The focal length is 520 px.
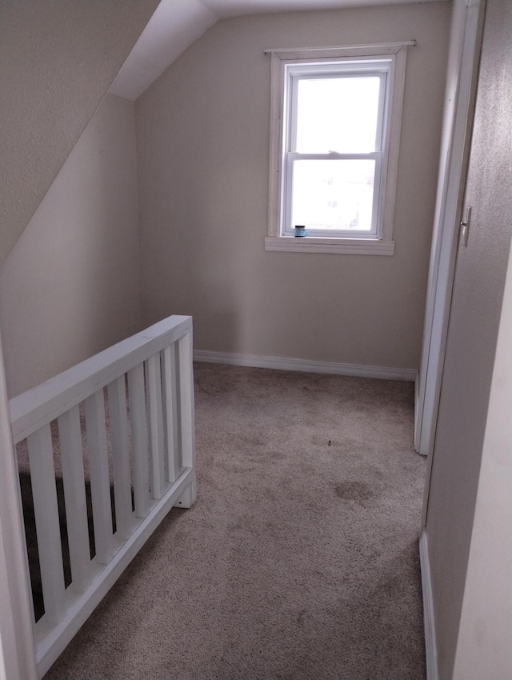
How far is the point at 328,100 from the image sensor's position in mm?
3430

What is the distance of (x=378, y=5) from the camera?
3.11m

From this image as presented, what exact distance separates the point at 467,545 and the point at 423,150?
2.82m

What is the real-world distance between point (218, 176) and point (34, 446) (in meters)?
2.83

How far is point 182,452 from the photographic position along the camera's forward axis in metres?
2.10

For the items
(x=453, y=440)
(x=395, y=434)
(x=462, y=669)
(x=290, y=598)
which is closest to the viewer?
(x=462, y=669)

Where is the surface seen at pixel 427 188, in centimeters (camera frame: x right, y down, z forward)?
(109, -96, 329)

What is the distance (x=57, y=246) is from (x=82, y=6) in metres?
2.21

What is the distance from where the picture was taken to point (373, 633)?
1490mm

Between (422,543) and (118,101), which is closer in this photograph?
(422,543)

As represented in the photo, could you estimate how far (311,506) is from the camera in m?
2.11

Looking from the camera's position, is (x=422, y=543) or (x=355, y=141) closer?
(x=422, y=543)

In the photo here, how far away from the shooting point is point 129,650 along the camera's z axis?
142 cm

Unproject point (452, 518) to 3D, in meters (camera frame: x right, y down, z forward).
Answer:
(0.46, 0.42, 1.22)

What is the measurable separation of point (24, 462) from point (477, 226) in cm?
217

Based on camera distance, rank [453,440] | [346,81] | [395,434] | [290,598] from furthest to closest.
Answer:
[346,81], [395,434], [290,598], [453,440]

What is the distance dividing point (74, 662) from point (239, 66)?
11.1 feet

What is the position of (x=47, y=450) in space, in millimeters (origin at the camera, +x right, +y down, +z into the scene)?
(-489, 258, 1218)

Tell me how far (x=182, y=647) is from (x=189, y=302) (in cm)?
274

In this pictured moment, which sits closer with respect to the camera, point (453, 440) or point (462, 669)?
point (462, 669)

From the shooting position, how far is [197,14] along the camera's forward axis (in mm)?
3166

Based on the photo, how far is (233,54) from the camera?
3420mm

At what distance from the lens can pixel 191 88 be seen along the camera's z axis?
3.54 m
